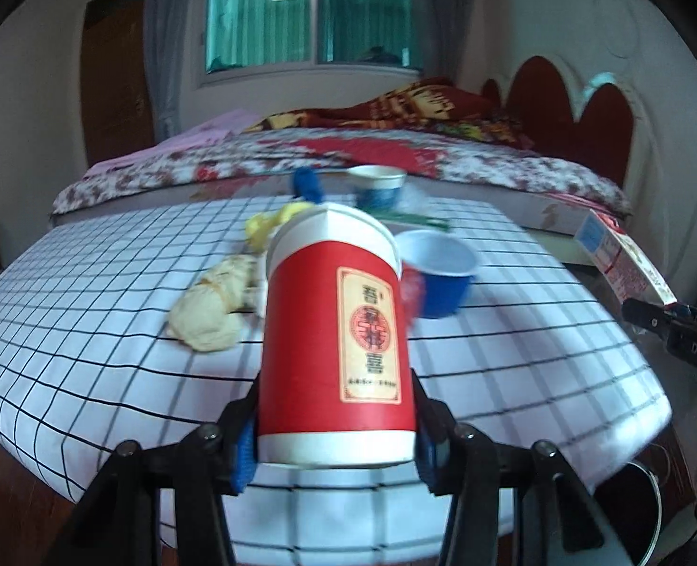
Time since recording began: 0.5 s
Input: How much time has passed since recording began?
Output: 0.5 s
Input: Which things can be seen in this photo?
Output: There are cups, a crumpled cream item, a table with a grid-patterned cover, a small box, a bed, a window and curtains.
Input: Need the closer of pixel column 382, row 391 and the point at column 214, row 305 to the camera. Reply in plain English.
Output: Pixel column 382, row 391 is nearer the lens.
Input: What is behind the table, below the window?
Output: It is a bed with a floral cover and a patterned blanket on it.
Input: At what distance from the camera does the checked table at column 106, row 338 appear? Reply in plain English.
Output: Looks like 8.1 inches.
Input: between pixel column 245, row 385 and the red paper cup at column 335, row 338 which is further from camera
Reply in plain English.
Output: Pixel column 245, row 385 lies farther out.
Input: Does the camera see pixel column 103, row 165 from a shorter distance than pixel column 250, row 67?
Output: Yes
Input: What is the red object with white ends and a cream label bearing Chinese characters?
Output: A paper cup
